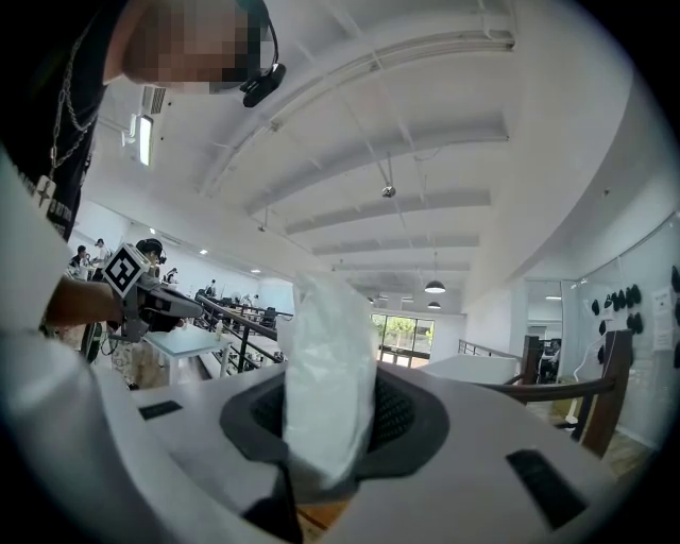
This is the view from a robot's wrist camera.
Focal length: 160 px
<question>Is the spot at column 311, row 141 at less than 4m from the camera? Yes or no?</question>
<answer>Yes</answer>
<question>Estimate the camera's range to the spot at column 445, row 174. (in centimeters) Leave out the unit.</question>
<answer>224.3</answer>
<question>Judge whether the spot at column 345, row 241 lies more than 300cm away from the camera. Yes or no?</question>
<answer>Yes</answer>
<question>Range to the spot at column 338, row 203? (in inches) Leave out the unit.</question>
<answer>142.7</answer>
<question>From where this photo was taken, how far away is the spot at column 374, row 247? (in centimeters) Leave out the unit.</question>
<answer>501.3</answer>
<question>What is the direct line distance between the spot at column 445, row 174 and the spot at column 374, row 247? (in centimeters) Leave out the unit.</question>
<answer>300.1</answer>
